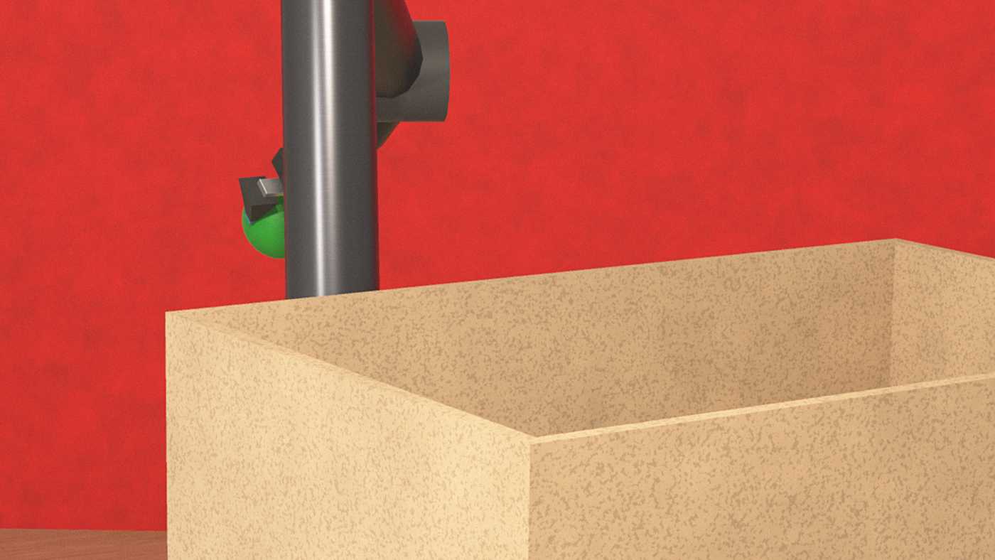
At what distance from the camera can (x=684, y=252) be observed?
4733 mm

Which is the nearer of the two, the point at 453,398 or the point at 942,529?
the point at 942,529

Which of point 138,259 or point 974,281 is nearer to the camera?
point 974,281

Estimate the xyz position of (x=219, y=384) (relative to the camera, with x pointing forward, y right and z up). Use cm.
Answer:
(155.4, -16.5, -6.2)

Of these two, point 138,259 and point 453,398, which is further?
point 138,259

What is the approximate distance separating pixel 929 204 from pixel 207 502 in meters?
3.285

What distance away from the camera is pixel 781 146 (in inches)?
184.92

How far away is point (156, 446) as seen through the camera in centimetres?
480.8

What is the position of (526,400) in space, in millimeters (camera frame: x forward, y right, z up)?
(1756, 19, -81)

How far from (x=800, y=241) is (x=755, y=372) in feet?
9.478

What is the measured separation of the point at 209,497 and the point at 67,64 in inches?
126.33

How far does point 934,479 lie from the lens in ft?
4.709

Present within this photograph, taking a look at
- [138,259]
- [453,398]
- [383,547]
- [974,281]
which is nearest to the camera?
[383,547]

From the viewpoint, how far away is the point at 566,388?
5.818 feet

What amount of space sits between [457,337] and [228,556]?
241 mm

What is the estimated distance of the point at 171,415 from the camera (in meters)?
1.612

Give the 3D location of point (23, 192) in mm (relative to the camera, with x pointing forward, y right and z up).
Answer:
(4729, -859, 158)

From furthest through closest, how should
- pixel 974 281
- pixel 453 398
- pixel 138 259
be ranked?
pixel 138 259, pixel 974 281, pixel 453 398

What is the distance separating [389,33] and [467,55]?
272.3 centimetres

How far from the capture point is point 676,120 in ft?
15.392

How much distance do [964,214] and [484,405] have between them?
3103 mm

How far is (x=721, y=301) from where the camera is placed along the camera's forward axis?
1.837 meters

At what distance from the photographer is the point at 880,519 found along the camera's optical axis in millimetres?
1418
